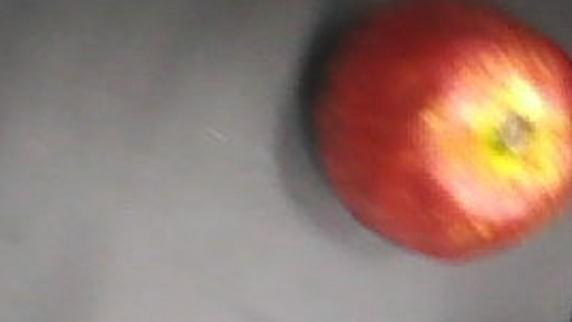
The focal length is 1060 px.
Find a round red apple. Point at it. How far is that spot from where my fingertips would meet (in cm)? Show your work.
Where the fingertips would meet: at (235, 320), depth ≈ 12.0 cm
Round red apple: at (455, 133), depth ≈ 28.5 cm
Forward = object depth − fingertip depth = 28.5 − 12.0 = 16.5 cm
Right of the fingertips ≈ 5.9 cm
Down from the fingertips ≈ -0.9 cm
Distance = √(forward² + right² + down²) = √(16.5² + 5.9² + (-0.9)²) = 17.5 cm
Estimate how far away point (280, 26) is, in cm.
35.2
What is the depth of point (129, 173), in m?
0.336
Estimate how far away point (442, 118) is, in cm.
28.5
